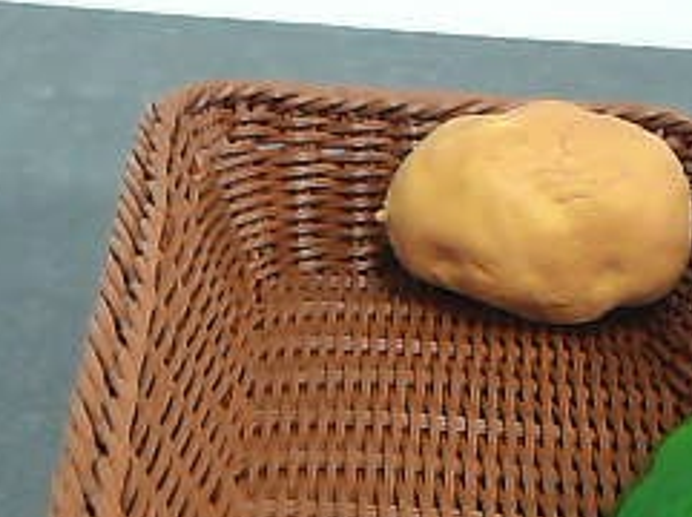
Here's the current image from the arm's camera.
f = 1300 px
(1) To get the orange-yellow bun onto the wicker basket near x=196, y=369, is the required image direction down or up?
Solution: down
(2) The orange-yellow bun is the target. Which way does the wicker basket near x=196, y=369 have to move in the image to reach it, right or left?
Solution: right
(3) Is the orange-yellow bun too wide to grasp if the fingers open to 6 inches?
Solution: no
